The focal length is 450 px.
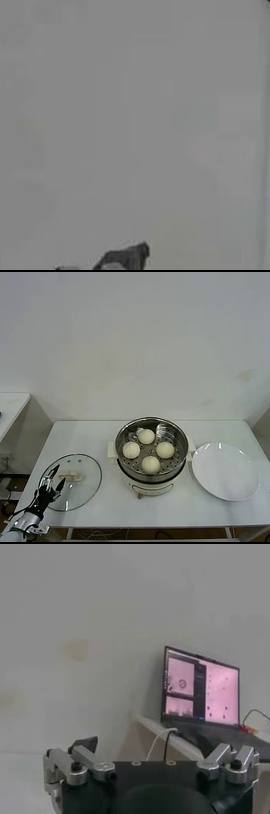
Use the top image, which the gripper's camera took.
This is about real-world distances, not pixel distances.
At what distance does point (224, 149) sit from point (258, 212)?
0.11 m

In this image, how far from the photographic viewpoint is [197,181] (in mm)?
646

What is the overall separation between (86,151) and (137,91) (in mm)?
116

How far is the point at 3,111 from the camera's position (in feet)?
2.23

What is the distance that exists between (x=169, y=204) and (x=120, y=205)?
69 millimetres

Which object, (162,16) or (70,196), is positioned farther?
(162,16)

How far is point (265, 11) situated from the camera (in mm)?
696

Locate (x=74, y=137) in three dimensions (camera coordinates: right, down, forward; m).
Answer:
(-0.083, 0.003, 0.668)

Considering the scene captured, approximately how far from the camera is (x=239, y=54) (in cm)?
68.2

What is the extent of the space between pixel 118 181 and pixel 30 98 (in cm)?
17.6

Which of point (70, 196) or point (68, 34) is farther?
point (68, 34)

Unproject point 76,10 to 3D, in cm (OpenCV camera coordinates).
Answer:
(-8.6, -19.0, 70.9)

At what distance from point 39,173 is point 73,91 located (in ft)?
0.42

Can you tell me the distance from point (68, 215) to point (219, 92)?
0.28 meters

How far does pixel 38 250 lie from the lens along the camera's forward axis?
637mm

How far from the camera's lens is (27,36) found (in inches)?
27.63

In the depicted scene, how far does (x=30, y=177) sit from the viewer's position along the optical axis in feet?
2.16

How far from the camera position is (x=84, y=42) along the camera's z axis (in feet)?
2.29

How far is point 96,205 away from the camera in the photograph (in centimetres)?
64.6

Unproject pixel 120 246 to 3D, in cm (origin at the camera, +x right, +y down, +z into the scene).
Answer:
(-1.8, 15.6, 63.3)
